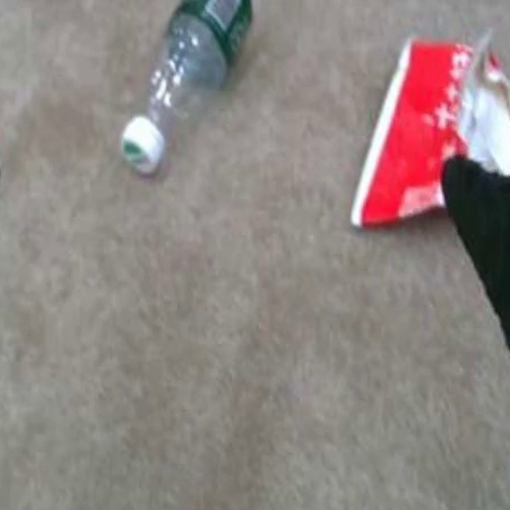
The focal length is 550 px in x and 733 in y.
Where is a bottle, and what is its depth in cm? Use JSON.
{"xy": [213, 17], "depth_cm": 43.8}
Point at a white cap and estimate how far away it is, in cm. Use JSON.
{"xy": [141, 139], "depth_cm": 40.5}
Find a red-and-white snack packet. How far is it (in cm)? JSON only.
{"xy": [450, 102], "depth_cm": 41.1}
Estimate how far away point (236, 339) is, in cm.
34.4
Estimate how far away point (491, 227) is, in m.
0.108
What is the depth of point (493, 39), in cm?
46.8
